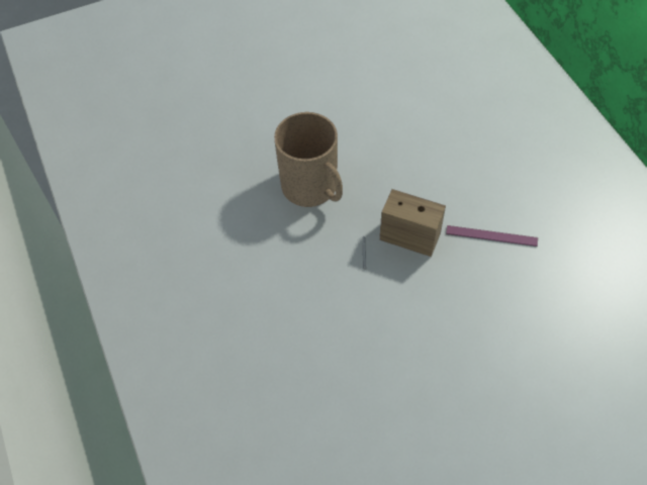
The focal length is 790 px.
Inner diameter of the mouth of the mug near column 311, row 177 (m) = 0.080 meters
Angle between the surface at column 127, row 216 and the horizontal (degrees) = 0°
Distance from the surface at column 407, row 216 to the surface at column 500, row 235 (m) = 0.150 meters
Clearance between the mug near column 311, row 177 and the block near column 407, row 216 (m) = 0.063 meters
